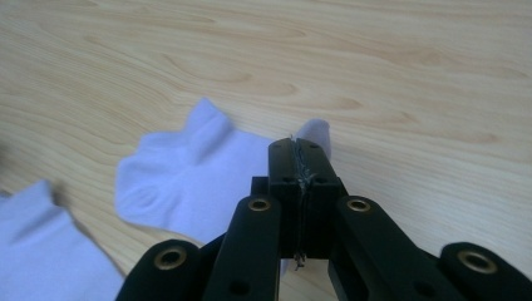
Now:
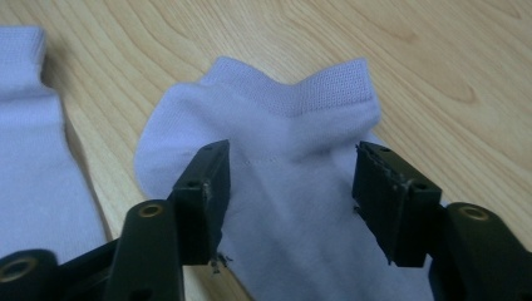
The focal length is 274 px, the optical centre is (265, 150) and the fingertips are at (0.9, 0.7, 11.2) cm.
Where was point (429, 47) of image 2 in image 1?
[259, 76]
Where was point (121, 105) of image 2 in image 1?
[101, 196]
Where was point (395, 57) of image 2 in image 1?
[242, 91]
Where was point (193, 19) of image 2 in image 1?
[125, 133]
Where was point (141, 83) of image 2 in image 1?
[107, 179]
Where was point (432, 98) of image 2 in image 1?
[269, 101]
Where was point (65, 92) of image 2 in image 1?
[69, 206]
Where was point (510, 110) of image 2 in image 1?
[318, 84]
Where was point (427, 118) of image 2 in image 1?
[270, 113]
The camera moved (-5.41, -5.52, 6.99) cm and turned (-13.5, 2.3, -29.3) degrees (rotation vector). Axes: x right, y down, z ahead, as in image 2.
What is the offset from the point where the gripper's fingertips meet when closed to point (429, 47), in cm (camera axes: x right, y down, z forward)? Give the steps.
Same point in image 1: (259, 76)
Lens distortion: small
With the camera's turn undone = (259, 76) rotated by (13.5, -2.3, 29.3) degrees = (305, 8)
Parallax in x = 305 − 429 = -124 px
Pixels from centre = 305 − 265 = 40 px
Depth = (focal length × move right − pixels from centre × move ahead) ÷ parallax = (274 × (-5.41) − 40 × 6.99) ÷ (-124) = (-1482.34 − 279.6) ÷ (-124) = -1761.94 ÷ (-124) = 14.2 cm
Right of the camera = (x − centre x) × depth ÷ focal length = (429 − 265) × 14.2 ÷ 274 = 8.5 cm
Down from the camera = (y − centre y) × depth ÷ focal length = (47 − 150) × 14.2 ÷ 274 = -5.3 cm
From the fingertips = (right, down, depth) − fingertips = (8.5, -5.3, 14.2) − (0.9, 0.7, 11.2) = (7.6, -6.0, 3.0) cm
Would closing now pinch that exact spot? no
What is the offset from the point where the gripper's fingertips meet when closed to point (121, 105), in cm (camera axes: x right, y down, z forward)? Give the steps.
Same point in image 1: (101, 196)
Lens distortion: small
With the camera's turn undone = (101, 196) rotated by (13.5, -2.3, 29.3) degrees = (97, 41)
Parallax in y = 41 − 105 = -64 px
Pixels from centre = 41 − 150 = -109 px
Depth = (focal length × move down − pixels from centre × move ahead) ÷ parallax = (274 × (-5.52) − (-109) × 6.99) ÷ (-64) = (-1512.48 − (-761.91)) ÷ (-64) = -750.57 ÷ (-64) = 11.7 cm
Right of the camera = (x − centre x) × depth ÷ focal length = (121 − 265) × 11.7 ÷ 274 = -6.1 cm
Down from the camera = (y − centre y) × depth ÷ focal length = (105 − 150) × 11.7 ÷ 274 = -1.9 cm
From the fingertips = (right, down, depth) − fingertips = (-6.1, -1.9, 11.7) − (0.9, 0.7, 11.2) = (-7.0, -2.6, 0.5) cm
Would closing now pinch that exact spot? no
